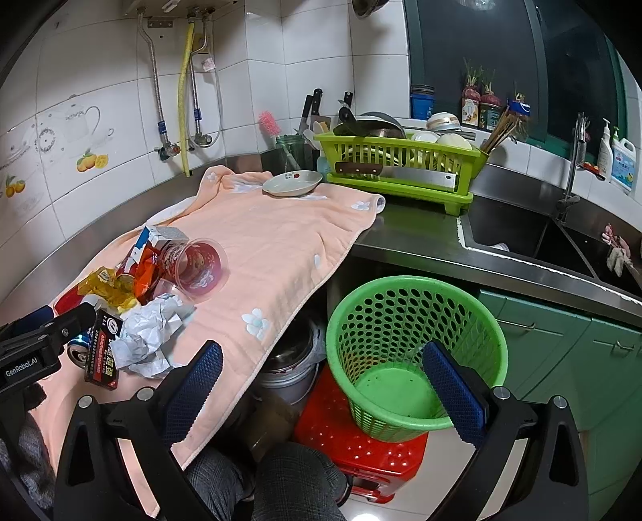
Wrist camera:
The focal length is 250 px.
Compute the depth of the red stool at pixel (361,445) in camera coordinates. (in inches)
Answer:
Around 15.7 inches.
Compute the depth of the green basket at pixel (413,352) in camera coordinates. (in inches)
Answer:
Around 19.1 inches.
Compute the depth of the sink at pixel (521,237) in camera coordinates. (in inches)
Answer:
Around 26.4 inches.
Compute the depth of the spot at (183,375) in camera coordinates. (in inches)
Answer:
Around 3.1 inches.
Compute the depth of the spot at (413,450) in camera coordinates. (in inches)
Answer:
Around 14.7 inches.
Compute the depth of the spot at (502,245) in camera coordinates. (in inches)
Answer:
Around 24.2 inches.
